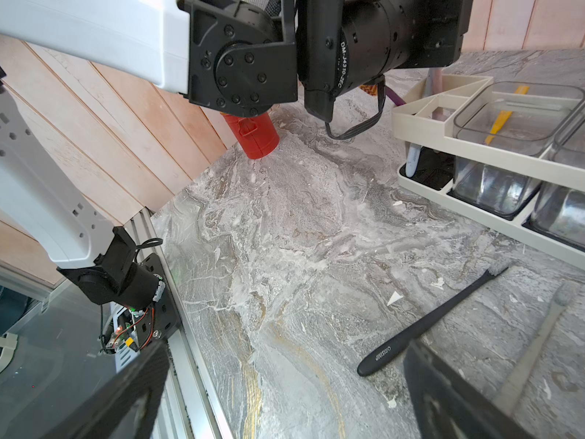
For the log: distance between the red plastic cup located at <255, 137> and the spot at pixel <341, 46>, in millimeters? roughly 412 mm
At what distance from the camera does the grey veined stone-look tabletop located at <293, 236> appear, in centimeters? roughly 40.2 cm
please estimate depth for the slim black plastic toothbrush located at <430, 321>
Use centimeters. roughly 25.4 cm
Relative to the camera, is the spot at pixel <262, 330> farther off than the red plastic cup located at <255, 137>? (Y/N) N
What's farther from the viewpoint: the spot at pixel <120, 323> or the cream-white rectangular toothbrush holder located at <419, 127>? the spot at pixel <120, 323>
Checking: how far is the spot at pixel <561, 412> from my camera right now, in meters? roughly 0.192 m
